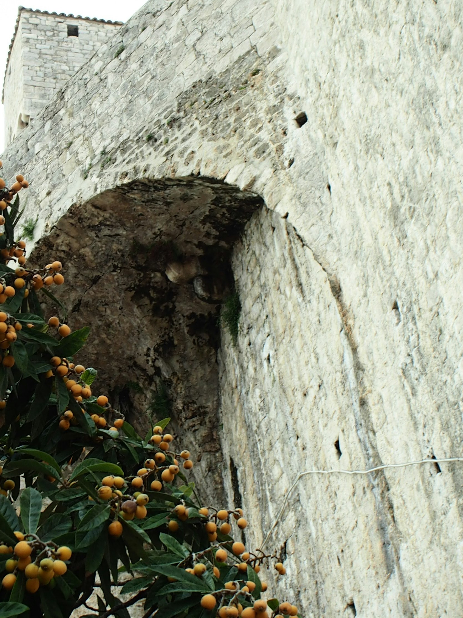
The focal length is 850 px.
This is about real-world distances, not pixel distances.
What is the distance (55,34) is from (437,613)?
10.5m

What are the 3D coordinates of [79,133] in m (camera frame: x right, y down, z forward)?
(-1.35, -1.55, 7.38)

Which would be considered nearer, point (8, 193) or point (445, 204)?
point (8, 193)

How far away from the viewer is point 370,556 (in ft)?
15.2

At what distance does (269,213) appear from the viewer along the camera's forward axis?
605 cm

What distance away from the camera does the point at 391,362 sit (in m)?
4.35

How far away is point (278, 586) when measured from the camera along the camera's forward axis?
597 cm

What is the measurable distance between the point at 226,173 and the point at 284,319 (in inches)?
44.0

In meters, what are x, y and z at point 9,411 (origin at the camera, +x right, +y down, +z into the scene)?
(-0.66, 0.30, 2.46)

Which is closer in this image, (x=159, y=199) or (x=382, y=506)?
(x=382, y=506)

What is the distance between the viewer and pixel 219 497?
7.27 m

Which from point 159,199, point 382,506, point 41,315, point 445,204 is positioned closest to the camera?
point 41,315

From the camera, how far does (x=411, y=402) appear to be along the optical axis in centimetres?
415

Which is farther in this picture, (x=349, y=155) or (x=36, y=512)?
(x=349, y=155)

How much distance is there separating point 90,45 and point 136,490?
36.2ft

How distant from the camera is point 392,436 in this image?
14.3 ft

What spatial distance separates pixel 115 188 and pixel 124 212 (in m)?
0.25

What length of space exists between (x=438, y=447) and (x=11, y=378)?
7.27ft

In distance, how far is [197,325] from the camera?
729 centimetres

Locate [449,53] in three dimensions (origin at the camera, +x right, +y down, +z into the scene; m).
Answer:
(0.93, -1.10, 3.73)

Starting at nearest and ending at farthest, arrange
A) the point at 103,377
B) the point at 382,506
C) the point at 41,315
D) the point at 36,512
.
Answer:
the point at 36,512 < the point at 41,315 < the point at 382,506 < the point at 103,377

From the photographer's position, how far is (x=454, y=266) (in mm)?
3737

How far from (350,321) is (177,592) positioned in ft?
9.71
